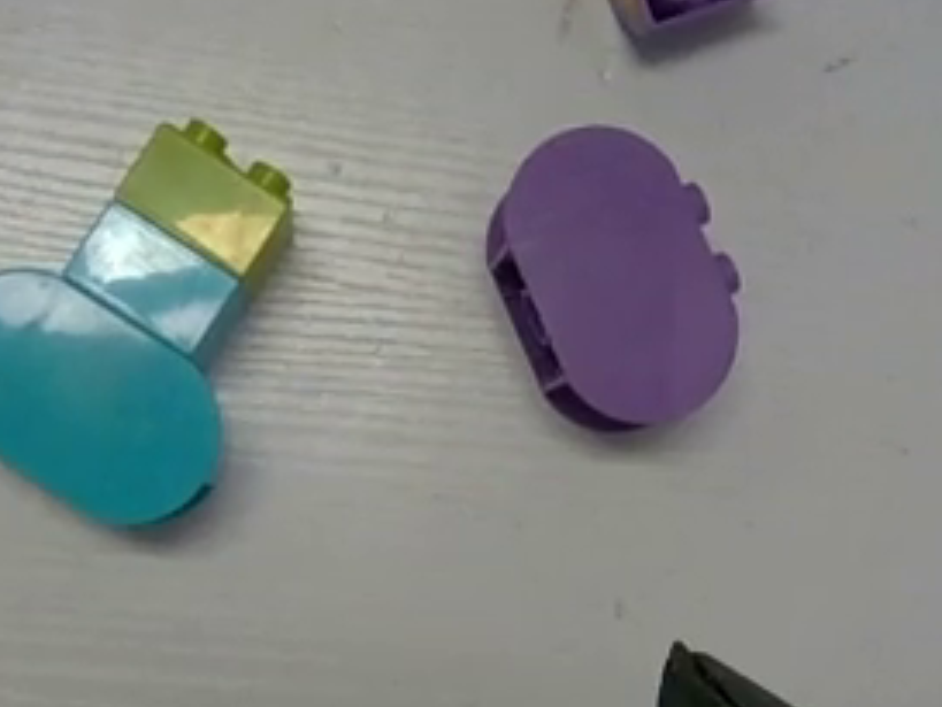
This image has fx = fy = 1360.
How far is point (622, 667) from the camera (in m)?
0.309
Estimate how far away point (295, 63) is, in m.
0.307
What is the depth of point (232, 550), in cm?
30.7
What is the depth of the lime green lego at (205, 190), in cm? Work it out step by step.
Physical span ≈ 3.4 cm
Edge pixels: (145, 152), (287, 242)
Apparent span = sqrt((287 - 145)^2 + (242 - 152)^2) = 168 px
Depth = focal length * physical span / apparent span = 1360 * 3.4 / 168 = 27.5 cm
